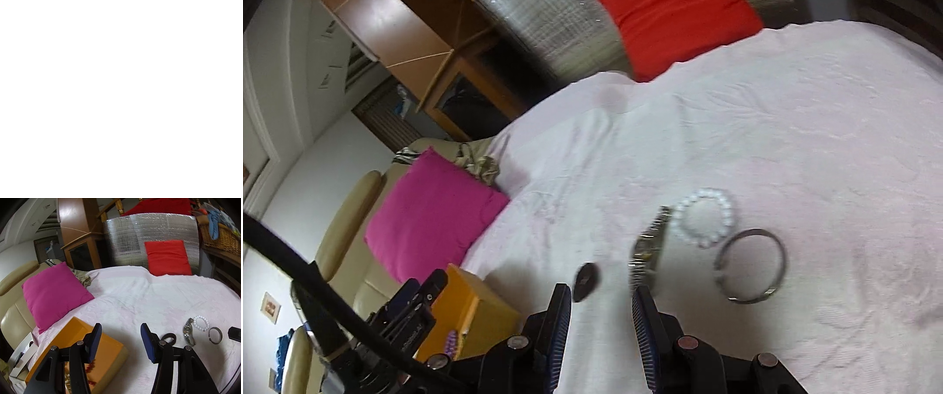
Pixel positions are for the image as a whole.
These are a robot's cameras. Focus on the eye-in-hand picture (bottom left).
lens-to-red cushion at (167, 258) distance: 25.8 in
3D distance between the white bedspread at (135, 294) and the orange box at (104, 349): 11.8 in
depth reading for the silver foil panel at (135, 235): 29.8 in
